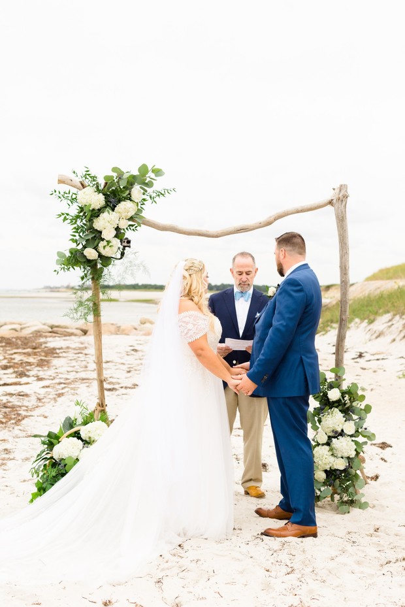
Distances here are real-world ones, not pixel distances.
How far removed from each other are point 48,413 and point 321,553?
5893 millimetres

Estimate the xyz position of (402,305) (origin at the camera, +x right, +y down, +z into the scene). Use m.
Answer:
(6.14, 0.06, 16.05)

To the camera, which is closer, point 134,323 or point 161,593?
point 161,593

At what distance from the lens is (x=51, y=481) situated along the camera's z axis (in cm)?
450

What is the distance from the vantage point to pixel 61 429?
4875 millimetres

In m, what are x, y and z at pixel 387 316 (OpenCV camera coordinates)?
(5.85, 0.41, 16.52)

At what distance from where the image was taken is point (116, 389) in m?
10.5

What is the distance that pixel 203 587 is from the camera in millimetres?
3215

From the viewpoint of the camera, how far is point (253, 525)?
14.1 feet

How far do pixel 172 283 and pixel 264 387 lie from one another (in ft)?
3.63

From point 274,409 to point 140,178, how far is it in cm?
243

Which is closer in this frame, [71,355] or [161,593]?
[161,593]

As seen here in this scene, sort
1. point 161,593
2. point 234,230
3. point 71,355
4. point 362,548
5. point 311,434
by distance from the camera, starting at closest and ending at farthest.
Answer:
point 161,593 → point 362,548 → point 234,230 → point 311,434 → point 71,355

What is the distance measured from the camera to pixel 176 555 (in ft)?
11.7

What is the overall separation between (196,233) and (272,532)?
9.55ft

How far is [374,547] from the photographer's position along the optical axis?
3904 millimetres

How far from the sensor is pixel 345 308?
5434mm

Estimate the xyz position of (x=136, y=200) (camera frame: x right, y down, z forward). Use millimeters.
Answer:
(-610, -959, 4844)

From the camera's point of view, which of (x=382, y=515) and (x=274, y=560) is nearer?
(x=274, y=560)

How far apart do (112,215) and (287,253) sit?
1634 millimetres

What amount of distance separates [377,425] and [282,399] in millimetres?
4641

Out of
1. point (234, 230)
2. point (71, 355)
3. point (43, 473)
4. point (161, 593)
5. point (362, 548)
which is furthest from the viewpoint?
point (71, 355)

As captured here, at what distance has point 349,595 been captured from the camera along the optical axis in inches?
126
